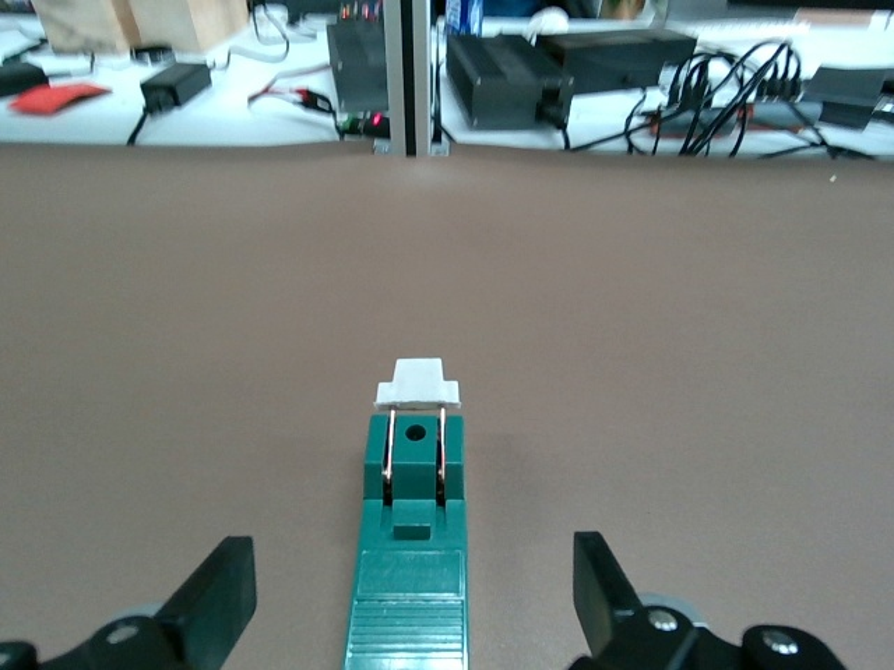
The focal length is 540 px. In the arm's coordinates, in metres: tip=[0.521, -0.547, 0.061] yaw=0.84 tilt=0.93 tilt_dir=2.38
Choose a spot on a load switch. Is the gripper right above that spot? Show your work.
Load switch: pixel (412, 552)
Where the gripper would land: (419, 600)
Error right in the image: about -0.004 m
Error up in the image: about 0.018 m
Image right, in the arm's axes = (cos(yaw), sin(yaw)) = (cos(0.84), sin(0.84)) = (0.667, 0.745)
Image up, in the arm's axes = (-sin(yaw), cos(yaw)) = (-0.745, 0.667)
Move = error right * image right + error up * image up = -0.004 * (0.667, 0.745) + 0.018 * (-0.745, 0.667) = (-0.016, 0.009) m
Target = tip + move = (0.521, -0.547) + (-0.016, 0.009) = (0.505, -0.538) m
Distance to move = sqrt((-0.016)^2 + 0.009^2) = 0.018 m
Lined up (within 0.02 m)? 0.018 < 0.02, so yes
